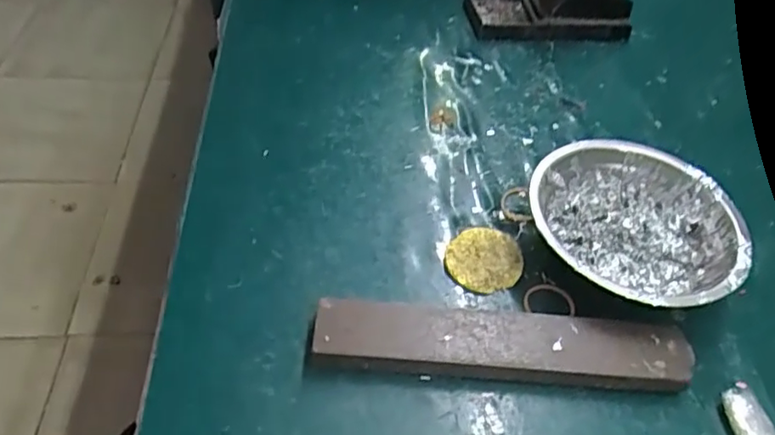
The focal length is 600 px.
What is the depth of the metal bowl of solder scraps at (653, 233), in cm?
37.0
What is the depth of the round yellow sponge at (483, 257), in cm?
37.0
